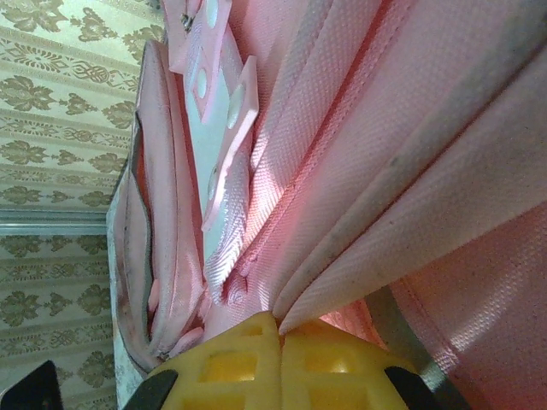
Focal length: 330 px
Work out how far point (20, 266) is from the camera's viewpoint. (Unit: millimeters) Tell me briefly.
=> Along the camera's viewing axis, point (20, 266) is 680 mm out.
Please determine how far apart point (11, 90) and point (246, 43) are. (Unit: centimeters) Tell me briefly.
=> Measured in 3D, the distance from point (11, 90) to point (246, 43) is 49.4 cm.
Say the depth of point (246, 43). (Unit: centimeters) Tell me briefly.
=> From the lens, point (246, 43) is about 11.9 cm away.
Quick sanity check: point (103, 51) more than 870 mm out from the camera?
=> No.
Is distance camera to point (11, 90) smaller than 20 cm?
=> No.
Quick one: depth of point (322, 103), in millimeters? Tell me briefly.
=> Point (322, 103) has a depth from the camera of 81 mm.
